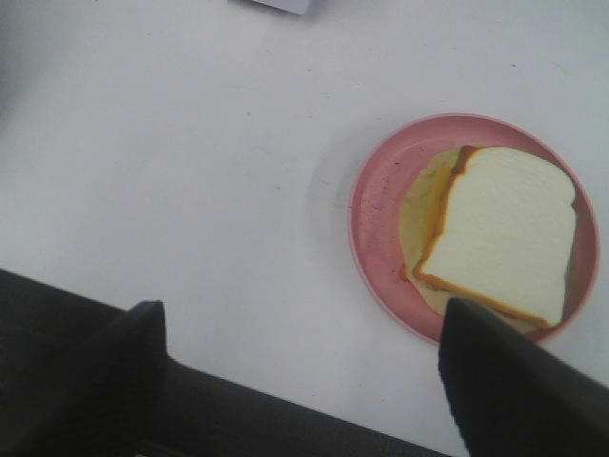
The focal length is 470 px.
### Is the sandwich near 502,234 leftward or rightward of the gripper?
In this image, the sandwich near 502,234 sits on the gripper's right.

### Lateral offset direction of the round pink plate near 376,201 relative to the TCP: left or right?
Relative to the end effector, the round pink plate near 376,201 falls on the right.

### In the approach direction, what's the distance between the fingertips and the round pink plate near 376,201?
In the pointing direction, the distance still to close between the jaws and the round pink plate near 376,201 is 29.8 cm.

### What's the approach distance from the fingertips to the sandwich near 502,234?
The approach depth from the fingertips to the sandwich near 502,234 is about 23.4 cm.

